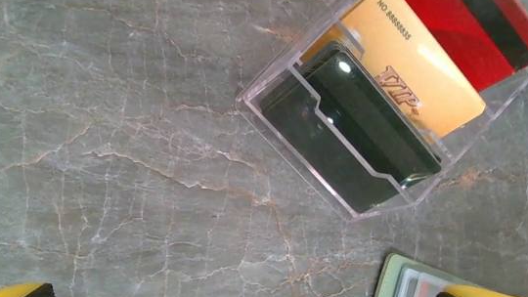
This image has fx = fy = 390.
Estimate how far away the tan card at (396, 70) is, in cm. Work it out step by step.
True size ≈ 8.7 cm
Edge pixels: (343, 17), (454, 128)
Apparent size = √((454 − 343)² + (128 − 17)²) = 157 px
Distance from the camera = focal length × true size ÷ apparent size = 390 × 8.7 ÷ 157 = 21.6 cm
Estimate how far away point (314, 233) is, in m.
0.235
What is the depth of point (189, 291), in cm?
21.0
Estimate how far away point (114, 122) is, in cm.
20.2
